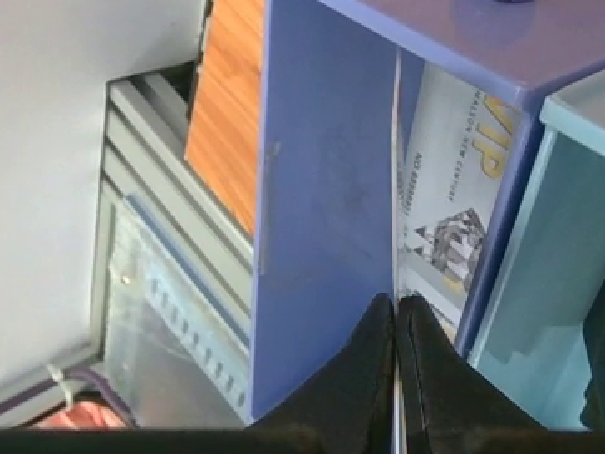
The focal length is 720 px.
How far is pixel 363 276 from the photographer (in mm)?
255

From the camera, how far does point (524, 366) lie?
0.614ft

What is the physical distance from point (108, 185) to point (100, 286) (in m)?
0.11

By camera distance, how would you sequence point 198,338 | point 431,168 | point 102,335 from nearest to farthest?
point 431,168
point 198,338
point 102,335

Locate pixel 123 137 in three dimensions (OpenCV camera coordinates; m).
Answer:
(-0.099, -0.051, 0.422)

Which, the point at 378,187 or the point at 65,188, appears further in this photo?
the point at 65,188

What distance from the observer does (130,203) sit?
442mm

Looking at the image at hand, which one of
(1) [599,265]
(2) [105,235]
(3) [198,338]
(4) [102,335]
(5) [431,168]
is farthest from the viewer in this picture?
(4) [102,335]

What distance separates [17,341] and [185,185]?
9.32 inches

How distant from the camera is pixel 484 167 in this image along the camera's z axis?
210 millimetres

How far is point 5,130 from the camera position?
38.6 centimetres

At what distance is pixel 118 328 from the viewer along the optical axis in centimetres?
54.0

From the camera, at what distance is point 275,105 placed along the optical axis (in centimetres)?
18.4

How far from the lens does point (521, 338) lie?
0.17 m

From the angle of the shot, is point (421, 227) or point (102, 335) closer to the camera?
point (421, 227)

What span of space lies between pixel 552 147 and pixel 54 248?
0.42 metres

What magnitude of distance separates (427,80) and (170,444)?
196 mm

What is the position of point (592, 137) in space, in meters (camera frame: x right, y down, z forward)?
(0.046, -0.014, 0.108)

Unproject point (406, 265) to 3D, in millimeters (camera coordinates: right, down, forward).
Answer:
(38, 14, 259)

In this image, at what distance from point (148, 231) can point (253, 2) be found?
188mm

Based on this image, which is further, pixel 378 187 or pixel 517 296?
pixel 378 187

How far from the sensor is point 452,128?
0.21m

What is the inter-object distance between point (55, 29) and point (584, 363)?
281 millimetres
